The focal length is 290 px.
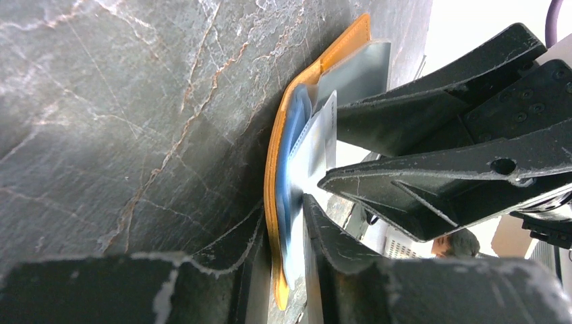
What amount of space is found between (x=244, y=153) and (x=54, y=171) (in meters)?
0.069

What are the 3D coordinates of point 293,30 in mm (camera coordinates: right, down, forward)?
(1, -61, 134)

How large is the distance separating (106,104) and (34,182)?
0.022m

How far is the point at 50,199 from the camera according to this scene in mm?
64

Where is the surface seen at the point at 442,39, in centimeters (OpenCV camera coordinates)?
(31.0, -25.1, 58.9)

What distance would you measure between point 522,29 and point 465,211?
9.9 centimetres

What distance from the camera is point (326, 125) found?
0.151 m

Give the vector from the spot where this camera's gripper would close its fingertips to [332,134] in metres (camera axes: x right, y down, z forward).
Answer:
(0.025, -0.034, 0.012)

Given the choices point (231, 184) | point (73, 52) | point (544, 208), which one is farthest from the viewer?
point (544, 208)

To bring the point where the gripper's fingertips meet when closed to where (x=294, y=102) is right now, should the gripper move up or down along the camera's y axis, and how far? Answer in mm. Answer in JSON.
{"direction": "up", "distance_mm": 46}

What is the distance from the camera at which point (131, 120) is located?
0.249ft

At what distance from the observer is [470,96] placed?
0.528ft

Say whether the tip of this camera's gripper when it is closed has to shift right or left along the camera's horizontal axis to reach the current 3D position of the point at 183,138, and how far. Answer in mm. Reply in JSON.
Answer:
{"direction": "left", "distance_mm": 32}

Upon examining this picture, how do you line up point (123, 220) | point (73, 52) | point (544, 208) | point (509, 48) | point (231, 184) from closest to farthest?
point (73, 52), point (123, 220), point (231, 184), point (509, 48), point (544, 208)

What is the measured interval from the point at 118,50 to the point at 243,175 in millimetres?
70

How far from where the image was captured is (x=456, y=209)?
0.159m

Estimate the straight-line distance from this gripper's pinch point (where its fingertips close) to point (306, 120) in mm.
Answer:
41

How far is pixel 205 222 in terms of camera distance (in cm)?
11.3

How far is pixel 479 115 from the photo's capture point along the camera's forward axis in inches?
6.53

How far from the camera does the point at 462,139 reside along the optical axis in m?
0.170

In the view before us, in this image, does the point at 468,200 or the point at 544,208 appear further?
the point at 544,208

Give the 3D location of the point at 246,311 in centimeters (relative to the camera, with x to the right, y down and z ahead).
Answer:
(-1.0, 3.2, 6.2)

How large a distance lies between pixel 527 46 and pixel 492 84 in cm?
2.2

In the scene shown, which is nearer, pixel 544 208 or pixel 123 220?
pixel 123 220

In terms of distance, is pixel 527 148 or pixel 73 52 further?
pixel 527 148

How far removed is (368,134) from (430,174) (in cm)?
5.2

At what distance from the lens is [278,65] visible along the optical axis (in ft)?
0.428
